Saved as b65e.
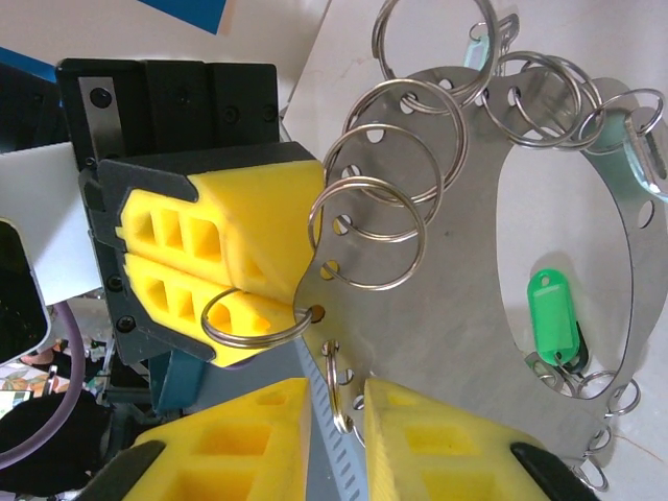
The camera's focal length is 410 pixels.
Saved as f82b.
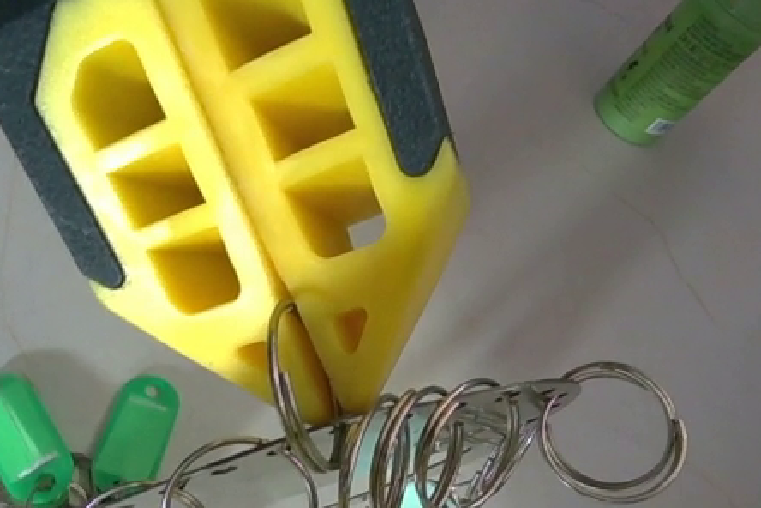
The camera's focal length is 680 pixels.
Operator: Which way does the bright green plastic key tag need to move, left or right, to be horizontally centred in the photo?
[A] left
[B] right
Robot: [B]
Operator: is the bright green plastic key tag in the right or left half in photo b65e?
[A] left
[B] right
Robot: [B]
